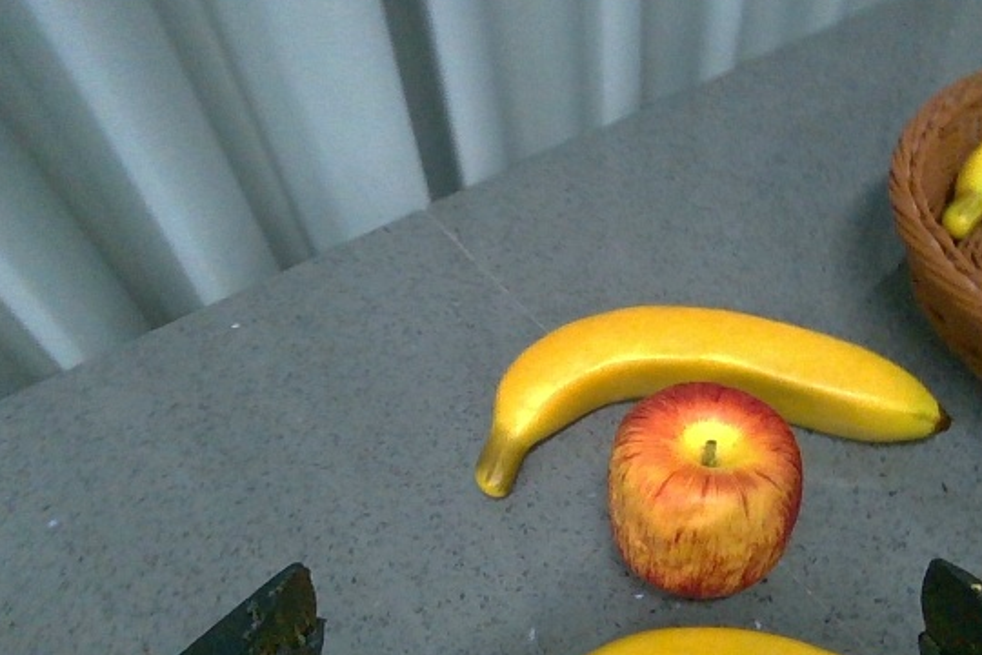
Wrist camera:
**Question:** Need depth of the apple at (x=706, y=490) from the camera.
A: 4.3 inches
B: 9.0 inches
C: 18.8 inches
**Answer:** B

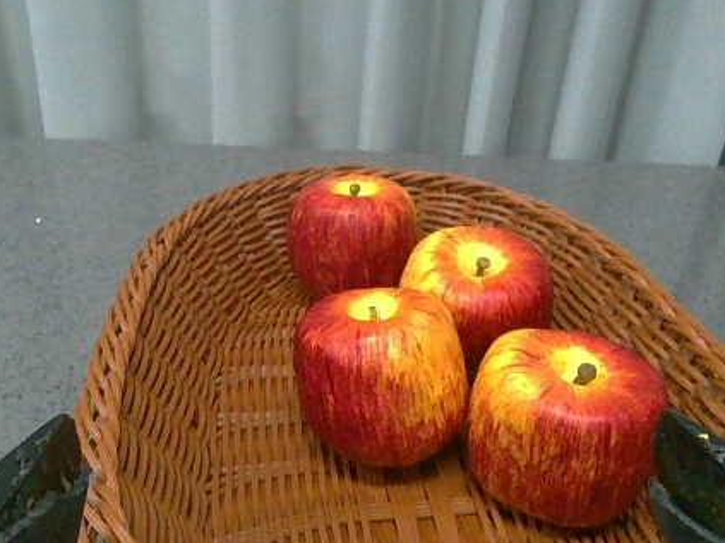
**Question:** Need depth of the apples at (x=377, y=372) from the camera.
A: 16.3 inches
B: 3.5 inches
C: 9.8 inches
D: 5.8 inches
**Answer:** C

